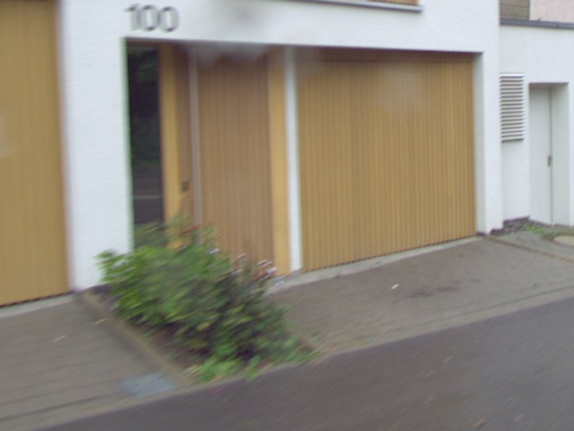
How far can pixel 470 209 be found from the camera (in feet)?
29.8

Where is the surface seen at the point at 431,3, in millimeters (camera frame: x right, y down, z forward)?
(1655, -2333, 8023)

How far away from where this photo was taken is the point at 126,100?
5.69 metres

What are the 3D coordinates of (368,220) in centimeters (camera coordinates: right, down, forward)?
(91, 5, 807)

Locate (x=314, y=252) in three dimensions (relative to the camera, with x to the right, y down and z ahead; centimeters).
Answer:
(30, 37, 767)

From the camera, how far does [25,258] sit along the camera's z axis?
5.49m

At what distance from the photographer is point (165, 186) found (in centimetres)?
663

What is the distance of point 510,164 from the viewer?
9.84 metres

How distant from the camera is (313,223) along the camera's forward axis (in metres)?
7.65

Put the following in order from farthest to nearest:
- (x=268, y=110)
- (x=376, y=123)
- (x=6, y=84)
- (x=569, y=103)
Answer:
(x=569, y=103) → (x=376, y=123) → (x=268, y=110) → (x=6, y=84)

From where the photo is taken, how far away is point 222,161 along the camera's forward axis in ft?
22.9

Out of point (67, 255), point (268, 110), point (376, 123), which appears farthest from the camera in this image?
point (376, 123)

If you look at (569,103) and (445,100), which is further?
(569,103)

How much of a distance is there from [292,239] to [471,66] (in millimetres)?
3339

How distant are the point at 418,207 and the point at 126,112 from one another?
13.3 feet

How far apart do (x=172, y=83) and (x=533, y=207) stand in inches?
235

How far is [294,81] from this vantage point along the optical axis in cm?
733

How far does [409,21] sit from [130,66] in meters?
3.49

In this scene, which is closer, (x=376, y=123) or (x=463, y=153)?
(x=376, y=123)

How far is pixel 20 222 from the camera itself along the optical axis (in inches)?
214

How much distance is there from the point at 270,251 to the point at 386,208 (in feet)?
5.28

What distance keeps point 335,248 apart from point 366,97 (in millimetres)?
1636

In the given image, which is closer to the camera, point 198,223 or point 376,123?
point 198,223
